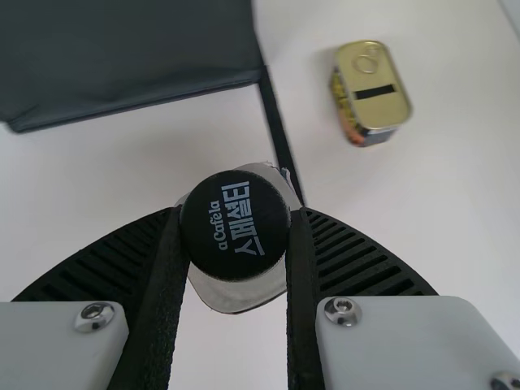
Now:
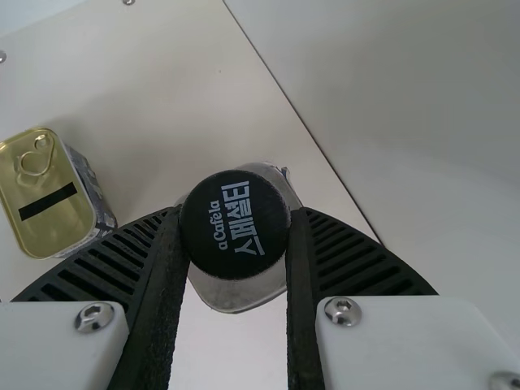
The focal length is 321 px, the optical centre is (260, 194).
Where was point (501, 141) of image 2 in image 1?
out of view
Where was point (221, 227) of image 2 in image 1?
moved
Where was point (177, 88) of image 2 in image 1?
[446, 45]
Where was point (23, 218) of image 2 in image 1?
[357, 98]
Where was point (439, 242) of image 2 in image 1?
out of view
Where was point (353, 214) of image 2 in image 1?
out of view
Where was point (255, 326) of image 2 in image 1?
[492, 232]
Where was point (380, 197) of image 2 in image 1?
out of view
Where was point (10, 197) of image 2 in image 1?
[348, 82]
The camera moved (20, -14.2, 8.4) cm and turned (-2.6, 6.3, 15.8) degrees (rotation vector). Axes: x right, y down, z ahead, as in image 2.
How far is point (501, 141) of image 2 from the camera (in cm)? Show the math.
Same point in image 1: out of view, so can't triangulate
Depth by eye ≈ 29.4 cm
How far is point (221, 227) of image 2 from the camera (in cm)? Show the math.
Same point in image 1: it moved, so can't triangulate
Depth by eye ≈ 10.6 cm
